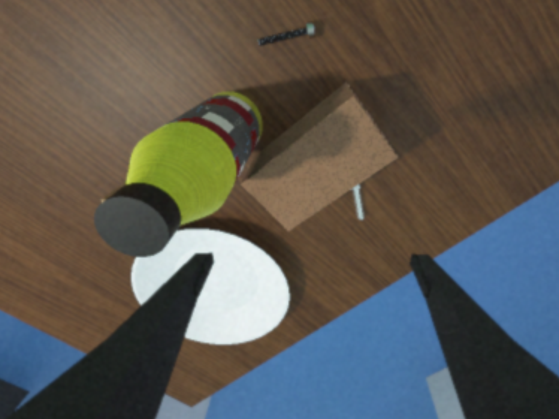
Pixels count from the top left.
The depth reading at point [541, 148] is twenty-four centimetres.
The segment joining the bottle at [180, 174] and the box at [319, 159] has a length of ten centimetres.
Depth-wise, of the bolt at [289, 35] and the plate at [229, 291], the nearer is the bolt.
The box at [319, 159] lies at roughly twenty-one centimetres from the camera.
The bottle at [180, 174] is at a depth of fifteen centimetres.
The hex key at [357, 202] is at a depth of twenty-nine centimetres.
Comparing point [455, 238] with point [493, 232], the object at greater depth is point [493, 232].
